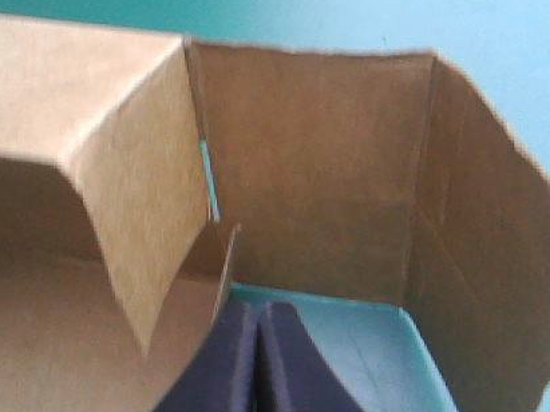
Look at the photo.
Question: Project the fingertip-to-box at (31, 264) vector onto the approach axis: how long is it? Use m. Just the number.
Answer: 0.279

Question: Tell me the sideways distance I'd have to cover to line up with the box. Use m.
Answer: 0.143 to the left

